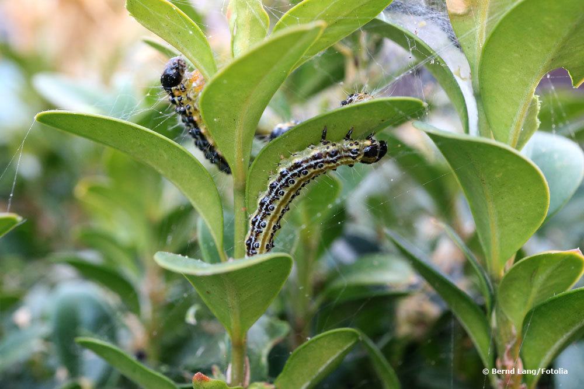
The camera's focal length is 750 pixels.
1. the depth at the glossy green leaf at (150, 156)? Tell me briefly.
Roughly 0.083 m from the viewpoint.
